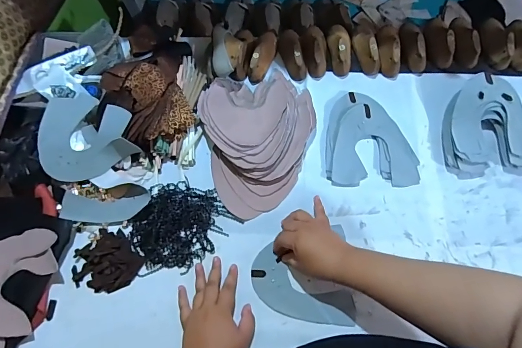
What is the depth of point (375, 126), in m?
0.673
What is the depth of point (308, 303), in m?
0.574
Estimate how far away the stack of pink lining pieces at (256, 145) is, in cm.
67.8
